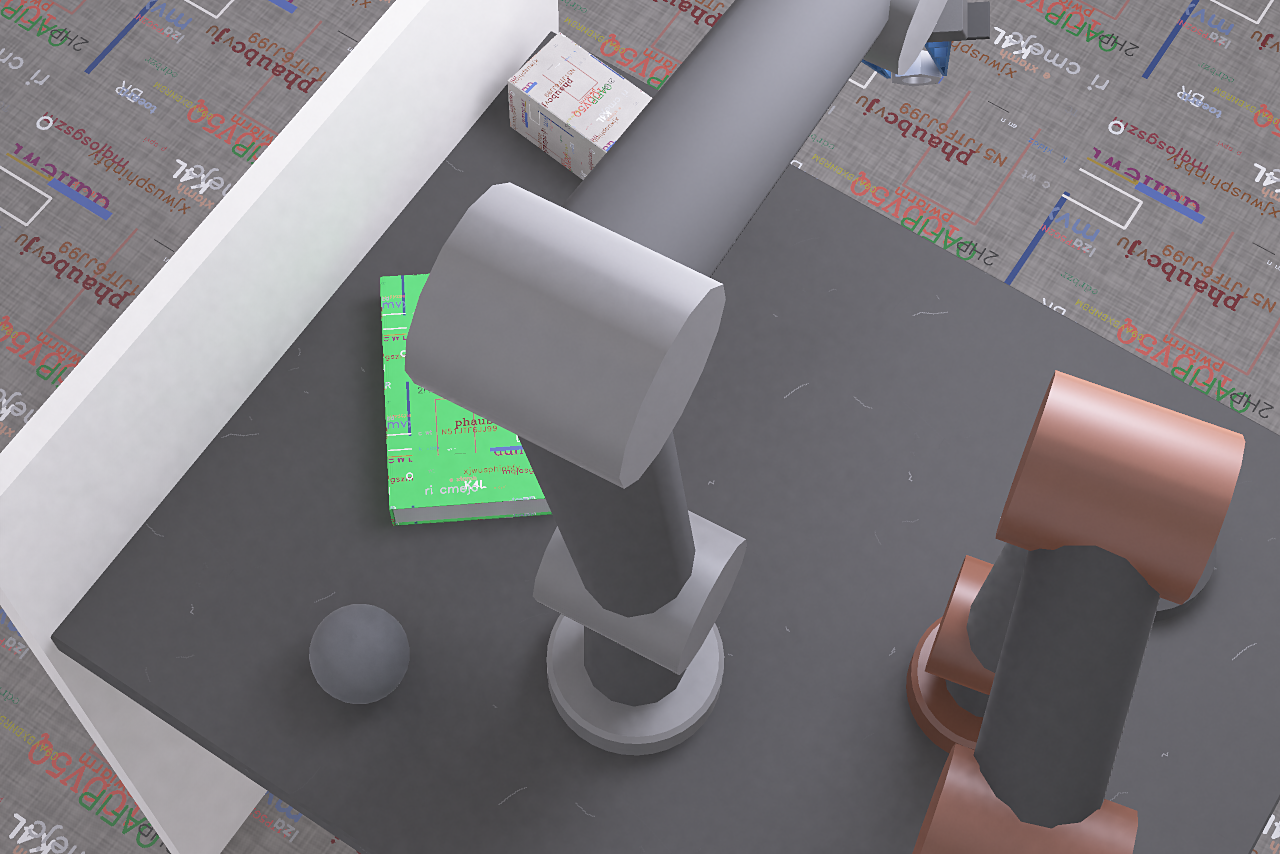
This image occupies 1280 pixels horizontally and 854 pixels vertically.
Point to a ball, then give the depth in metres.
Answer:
(359, 654), 1.500 metres

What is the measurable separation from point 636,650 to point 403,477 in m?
0.306

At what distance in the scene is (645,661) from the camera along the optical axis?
4.727ft

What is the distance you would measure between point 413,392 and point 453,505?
97 mm

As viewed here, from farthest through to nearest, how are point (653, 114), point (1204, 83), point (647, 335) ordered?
point (1204, 83) > point (653, 114) > point (647, 335)

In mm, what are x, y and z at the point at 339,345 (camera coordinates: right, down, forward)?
(-236, -64, 1683)

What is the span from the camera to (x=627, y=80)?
5.635 feet

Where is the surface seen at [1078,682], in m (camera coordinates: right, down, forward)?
(0.203, 0.118, 0.994)

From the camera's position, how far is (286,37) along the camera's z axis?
2663mm

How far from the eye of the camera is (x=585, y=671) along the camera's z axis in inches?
60.39

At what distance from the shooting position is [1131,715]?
156.5 centimetres

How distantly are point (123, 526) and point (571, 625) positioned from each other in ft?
1.120

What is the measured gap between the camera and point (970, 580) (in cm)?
144.0

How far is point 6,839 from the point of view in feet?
7.281

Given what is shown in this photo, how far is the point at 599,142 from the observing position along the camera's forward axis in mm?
1691

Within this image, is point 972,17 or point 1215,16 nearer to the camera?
point 972,17

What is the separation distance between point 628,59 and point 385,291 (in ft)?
3.500

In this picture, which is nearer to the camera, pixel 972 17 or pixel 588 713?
pixel 972 17
